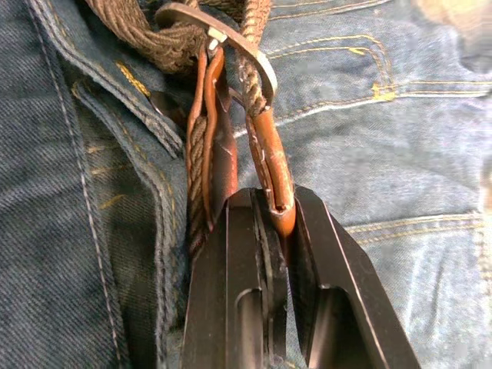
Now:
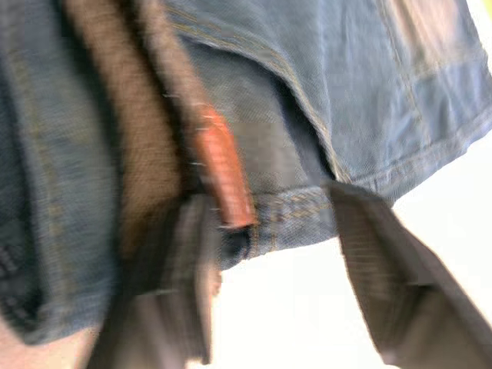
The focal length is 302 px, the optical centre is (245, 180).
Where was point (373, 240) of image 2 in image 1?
on the gripper
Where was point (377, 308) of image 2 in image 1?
on the gripper
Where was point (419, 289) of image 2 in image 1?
on the gripper
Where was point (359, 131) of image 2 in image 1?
out of view
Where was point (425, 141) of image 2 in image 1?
out of view
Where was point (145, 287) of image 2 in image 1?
on the gripper
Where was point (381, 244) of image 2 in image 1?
on the gripper
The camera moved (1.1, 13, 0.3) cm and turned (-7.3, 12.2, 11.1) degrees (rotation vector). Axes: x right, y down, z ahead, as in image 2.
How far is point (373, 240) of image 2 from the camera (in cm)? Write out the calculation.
Match in image 1: it moves with the camera, so can't triangulate
Depth by eye ≈ 6.8 cm
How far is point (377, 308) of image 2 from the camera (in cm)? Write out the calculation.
Match in image 1: it moves with the camera, so can't triangulate
Depth by eye ≈ 6.6 cm
